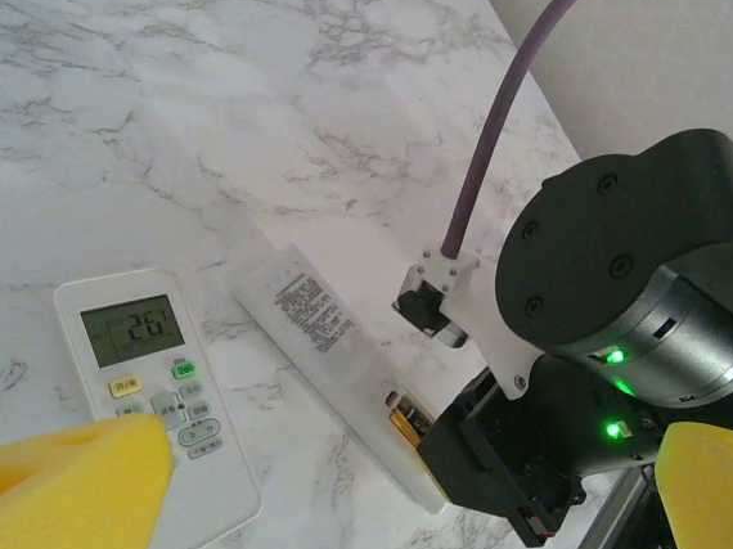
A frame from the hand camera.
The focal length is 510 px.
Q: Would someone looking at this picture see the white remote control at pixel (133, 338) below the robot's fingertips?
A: no
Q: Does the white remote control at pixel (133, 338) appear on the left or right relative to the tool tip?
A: left
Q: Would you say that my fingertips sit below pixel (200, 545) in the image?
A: no
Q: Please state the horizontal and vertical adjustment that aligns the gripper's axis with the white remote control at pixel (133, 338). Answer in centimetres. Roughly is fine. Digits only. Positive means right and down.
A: [-13, 6]
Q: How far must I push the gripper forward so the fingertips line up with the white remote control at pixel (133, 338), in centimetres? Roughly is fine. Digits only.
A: 12
